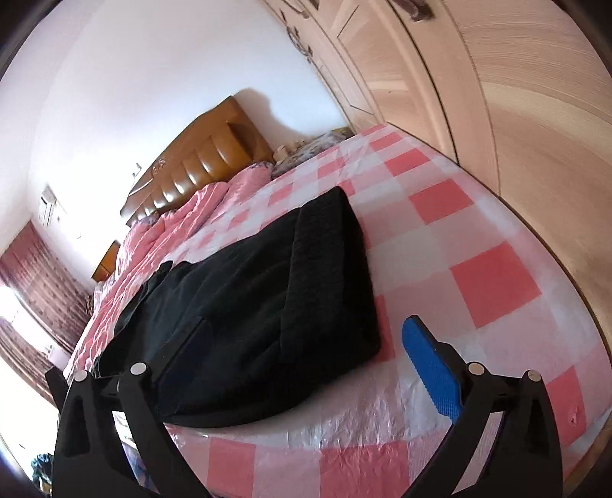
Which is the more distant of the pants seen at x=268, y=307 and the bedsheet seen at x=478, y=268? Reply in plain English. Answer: In terms of distance to the camera, between the pants seen at x=268, y=307 and the bedsheet seen at x=478, y=268 the larger belongs to the pants.
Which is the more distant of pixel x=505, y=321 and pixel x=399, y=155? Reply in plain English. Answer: In terms of distance to the camera, between pixel x=505, y=321 and pixel x=399, y=155 the larger belongs to pixel x=399, y=155.
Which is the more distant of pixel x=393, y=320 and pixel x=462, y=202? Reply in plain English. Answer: In terms of distance to the camera, between pixel x=393, y=320 and pixel x=462, y=202 the larger belongs to pixel x=462, y=202.
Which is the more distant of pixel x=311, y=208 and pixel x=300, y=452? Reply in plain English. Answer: In terms of distance to the camera, between pixel x=311, y=208 and pixel x=300, y=452 the larger belongs to pixel x=311, y=208.
